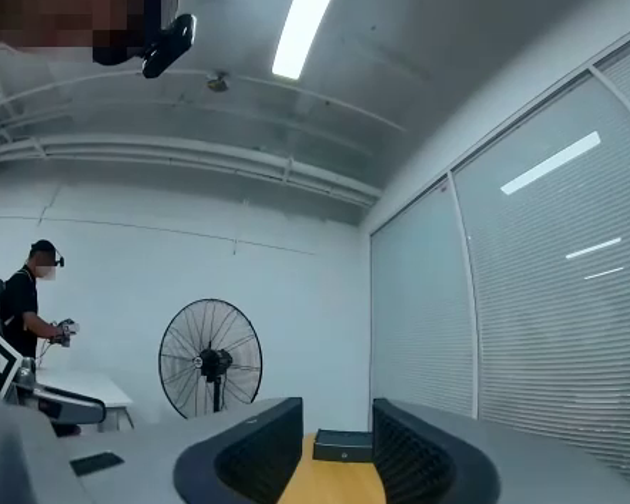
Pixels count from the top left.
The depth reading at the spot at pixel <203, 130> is 2.5m.
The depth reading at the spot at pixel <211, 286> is 2.0m.
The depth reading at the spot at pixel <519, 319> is 0.7m.
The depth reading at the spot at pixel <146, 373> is 1.5m.
